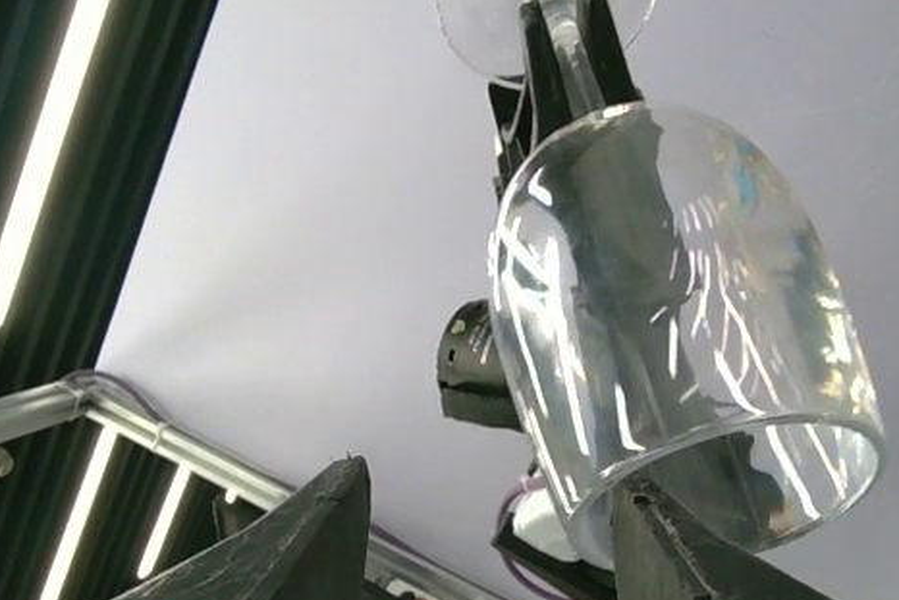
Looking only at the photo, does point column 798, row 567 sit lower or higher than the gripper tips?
Lower.

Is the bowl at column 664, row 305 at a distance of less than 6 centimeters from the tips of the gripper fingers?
Yes.

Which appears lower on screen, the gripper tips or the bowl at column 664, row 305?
The gripper tips.

